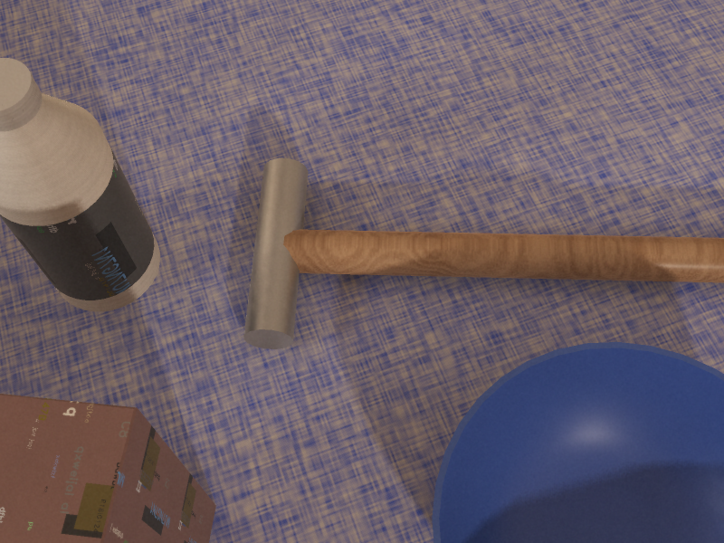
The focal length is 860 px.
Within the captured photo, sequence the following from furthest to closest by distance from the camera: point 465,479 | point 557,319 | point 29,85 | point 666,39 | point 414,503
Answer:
point 666,39, point 557,319, point 414,503, point 465,479, point 29,85

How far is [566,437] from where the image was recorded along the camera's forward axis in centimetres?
43.4

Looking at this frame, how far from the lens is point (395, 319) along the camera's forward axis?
1.588 feet

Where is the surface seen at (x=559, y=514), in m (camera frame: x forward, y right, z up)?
(0.426, 0.098, -0.120)

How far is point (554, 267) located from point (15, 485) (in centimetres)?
29.6

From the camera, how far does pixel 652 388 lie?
418mm

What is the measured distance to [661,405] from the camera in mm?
421

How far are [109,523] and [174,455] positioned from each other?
0.228 feet

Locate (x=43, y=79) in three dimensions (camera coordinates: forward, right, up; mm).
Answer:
(576, -212, 128)

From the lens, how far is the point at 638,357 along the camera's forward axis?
1.329 ft

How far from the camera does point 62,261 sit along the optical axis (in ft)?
1.441

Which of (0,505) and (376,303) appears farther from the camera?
(376,303)

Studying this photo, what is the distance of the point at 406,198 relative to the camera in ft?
1.710

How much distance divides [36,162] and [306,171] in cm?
17.1

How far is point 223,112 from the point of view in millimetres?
557

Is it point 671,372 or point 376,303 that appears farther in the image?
point 376,303

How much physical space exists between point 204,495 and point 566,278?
8.91 inches
